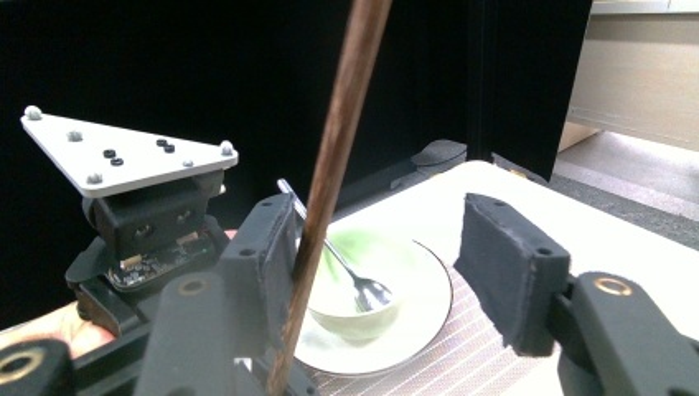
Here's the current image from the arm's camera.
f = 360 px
I want the one farther from the camera, the surface at x=376, y=154 or the surface at x=521, y=117.

surface at x=376, y=154

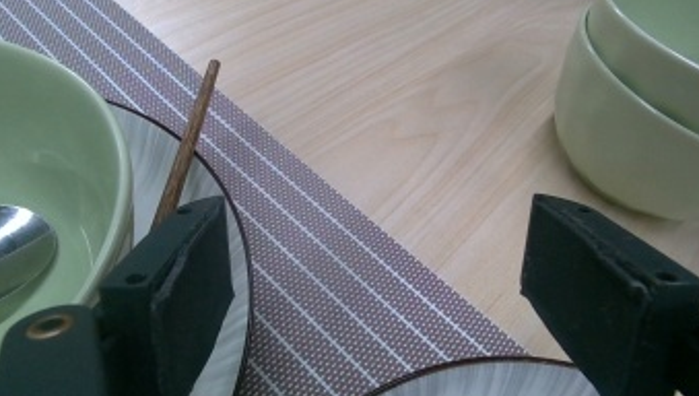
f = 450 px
I want the one farther from the camera, the surface at x=269, y=50 or the surface at x=60, y=91.

surface at x=269, y=50

